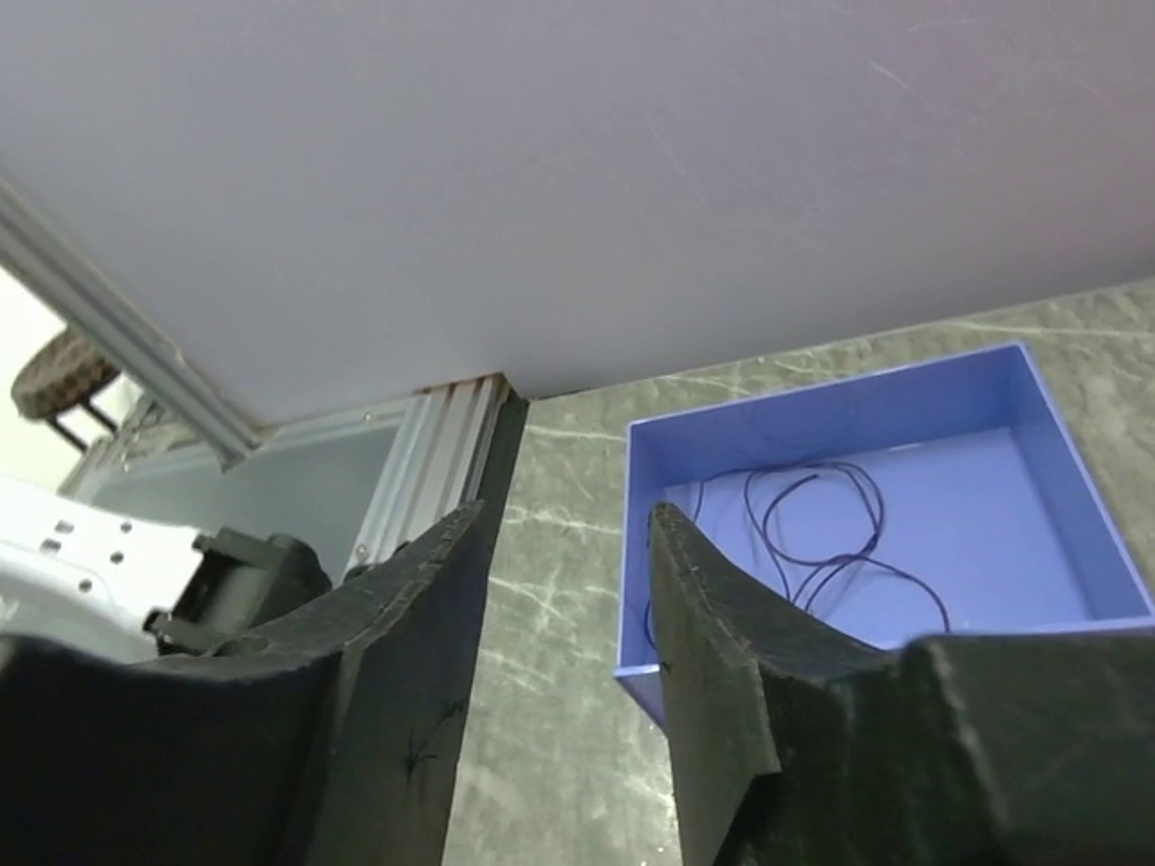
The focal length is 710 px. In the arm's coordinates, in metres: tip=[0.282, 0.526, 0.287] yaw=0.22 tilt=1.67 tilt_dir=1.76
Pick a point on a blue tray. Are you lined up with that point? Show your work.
Blue tray: pixel (997, 515)
Spot straight below the gripper: (781, 861)
Offset right in the image: about 0.149 m
Offset up in the image: about 0.154 m
Image right, in the arm's axes = (cos(yaw), sin(yaw)) = (cos(0.22), sin(0.22)) = (0.976, 0.218)
Image up, in the arm's axes = (-sin(yaw), cos(yaw)) = (-0.218, 0.976)
Move = offset right * image right + offset up * image up = 0.149 * (0.976, 0.218) + 0.154 * (-0.218, 0.976) = (0.112, 0.183) m
Goal = tip + move = (0.282, 0.526) + (0.112, 0.183) = (0.394, 0.709) m
Distance to move = sqrt(0.112^2 + 0.183^2) = 0.215 m
Lined up (within 0.02 m)? 0.215 >= 0.02, so no
